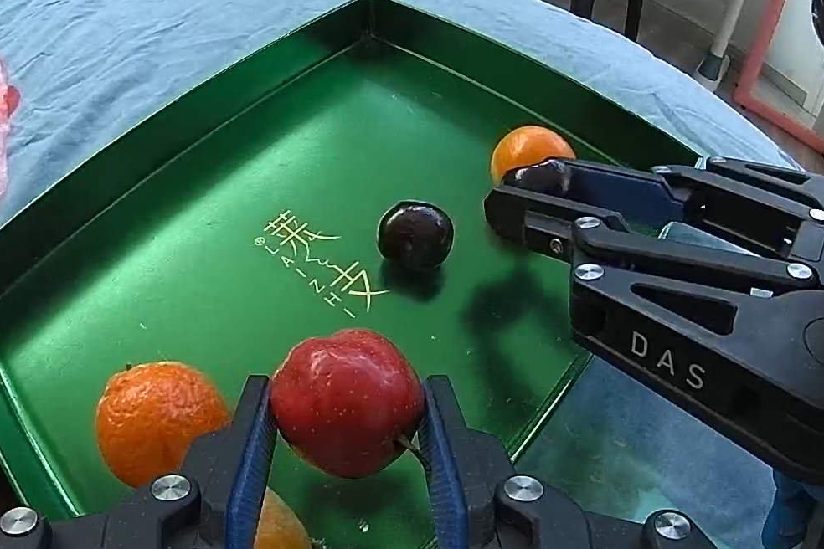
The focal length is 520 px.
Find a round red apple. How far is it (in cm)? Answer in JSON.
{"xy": [347, 402], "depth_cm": 10.0}
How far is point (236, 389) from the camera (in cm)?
18.6
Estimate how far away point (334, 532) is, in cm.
15.4
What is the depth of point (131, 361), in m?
0.20
